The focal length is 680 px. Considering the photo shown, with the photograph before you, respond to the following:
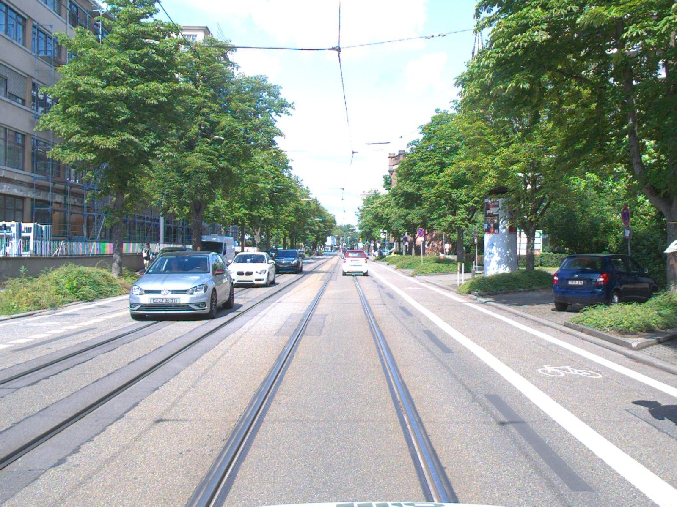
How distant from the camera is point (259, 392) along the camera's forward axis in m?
7.38

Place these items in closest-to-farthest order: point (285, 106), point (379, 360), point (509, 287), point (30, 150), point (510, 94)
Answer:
point (379, 360) → point (510, 94) → point (509, 287) → point (285, 106) → point (30, 150)

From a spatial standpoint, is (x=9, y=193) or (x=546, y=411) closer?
(x=546, y=411)

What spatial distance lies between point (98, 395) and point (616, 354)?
769cm

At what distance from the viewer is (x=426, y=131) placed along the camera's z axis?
4687 cm

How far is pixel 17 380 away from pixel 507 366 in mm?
6086

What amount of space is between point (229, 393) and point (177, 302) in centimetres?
756

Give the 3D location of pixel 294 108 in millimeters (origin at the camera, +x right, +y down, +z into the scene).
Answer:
(-2511, -7891, 39048)

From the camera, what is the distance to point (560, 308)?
1832 centimetres

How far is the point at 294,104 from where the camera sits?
39.7m

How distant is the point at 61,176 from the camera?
53309 millimetres

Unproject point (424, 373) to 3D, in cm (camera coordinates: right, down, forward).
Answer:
(108, 143, 855)

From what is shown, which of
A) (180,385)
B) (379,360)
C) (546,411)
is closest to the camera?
(546,411)

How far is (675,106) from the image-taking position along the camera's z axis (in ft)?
52.8

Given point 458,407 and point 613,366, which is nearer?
point 458,407

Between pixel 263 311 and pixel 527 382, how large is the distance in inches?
380

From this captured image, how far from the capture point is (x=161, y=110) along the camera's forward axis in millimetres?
28494

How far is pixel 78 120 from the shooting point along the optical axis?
979 inches

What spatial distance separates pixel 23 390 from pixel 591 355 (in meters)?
7.87

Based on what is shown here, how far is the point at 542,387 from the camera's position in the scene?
25.5 feet

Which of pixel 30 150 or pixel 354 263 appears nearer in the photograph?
pixel 354 263

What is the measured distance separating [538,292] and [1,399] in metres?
21.8

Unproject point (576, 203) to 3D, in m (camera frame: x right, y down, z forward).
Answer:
(10.85, -2.16, 30.97)
